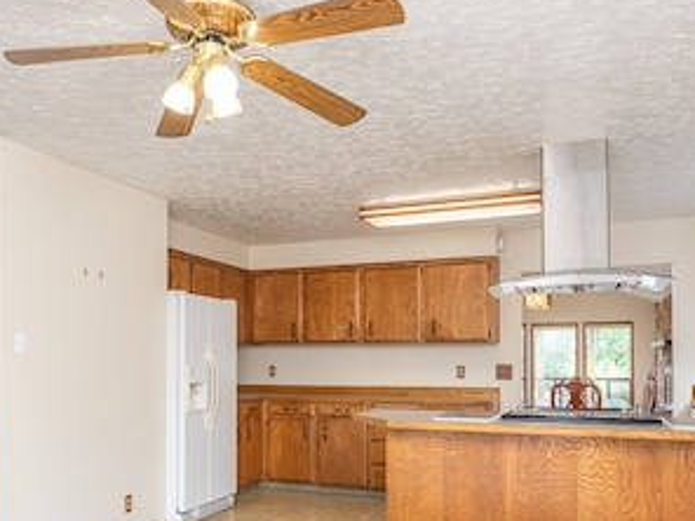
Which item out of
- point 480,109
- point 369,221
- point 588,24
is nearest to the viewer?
point 588,24

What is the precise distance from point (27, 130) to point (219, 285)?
305 centimetres

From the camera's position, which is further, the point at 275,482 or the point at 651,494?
the point at 275,482

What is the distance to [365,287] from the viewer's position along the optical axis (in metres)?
6.73

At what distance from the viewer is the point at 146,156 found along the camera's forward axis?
4.01 meters

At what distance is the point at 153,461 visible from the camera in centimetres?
481

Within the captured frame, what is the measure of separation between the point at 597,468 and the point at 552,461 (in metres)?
0.21

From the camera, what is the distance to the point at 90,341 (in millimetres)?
4232

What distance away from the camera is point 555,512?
379cm

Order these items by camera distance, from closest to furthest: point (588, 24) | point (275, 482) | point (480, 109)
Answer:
point (588, 24), point (480, 109), point (275, 482)

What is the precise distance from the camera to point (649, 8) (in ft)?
8.75

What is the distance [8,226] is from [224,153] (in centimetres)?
122

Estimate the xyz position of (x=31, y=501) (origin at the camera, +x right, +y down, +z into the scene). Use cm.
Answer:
(-171, 130, 366)

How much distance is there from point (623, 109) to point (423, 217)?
1.96 metres

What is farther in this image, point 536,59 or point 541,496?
point 541,496

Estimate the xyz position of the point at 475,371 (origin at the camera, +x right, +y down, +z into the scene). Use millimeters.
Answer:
(1090, 997, 6571)

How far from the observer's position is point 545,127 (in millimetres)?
3927

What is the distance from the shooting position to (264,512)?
18.1 feet

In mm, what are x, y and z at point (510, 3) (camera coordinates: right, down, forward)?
(507, -819, 2574)

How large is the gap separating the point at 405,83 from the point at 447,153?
1.14 metres

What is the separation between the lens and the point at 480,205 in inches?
206

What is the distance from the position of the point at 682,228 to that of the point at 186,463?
4.19 m
